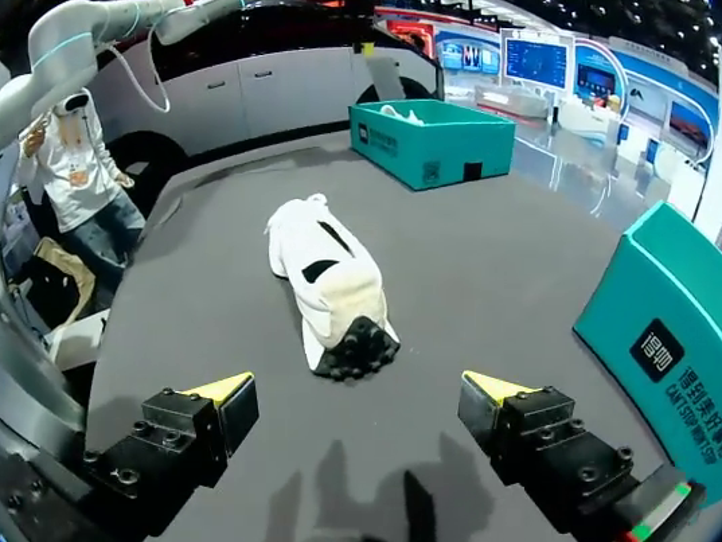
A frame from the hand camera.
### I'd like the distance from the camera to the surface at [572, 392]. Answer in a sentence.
The scene depth at the surface at [572, 392] is 0.219 meters.

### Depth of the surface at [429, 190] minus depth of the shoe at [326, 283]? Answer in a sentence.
Subtracting the depth of the shoe at [326, 283] from that of the surface at [429, 190] gives 0.361 meters.

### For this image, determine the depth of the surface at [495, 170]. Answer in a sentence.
Along the camera's viewing axis, the surface at [495, 170] is 0.607 meters out.

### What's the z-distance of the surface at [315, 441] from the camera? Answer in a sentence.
Seen from the camera, the surface at [315, 441] lies at a depth of 0.214 meters.

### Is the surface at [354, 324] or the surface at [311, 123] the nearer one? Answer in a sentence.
When the surface at [354, 324] and the surface at [311, 123] are compared by distance to the camera, the closer is the surface at [354, 324].

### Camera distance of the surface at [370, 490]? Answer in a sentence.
Seen from the camera, the surface at [370, 490] lies at a depth of 0.179 meters.

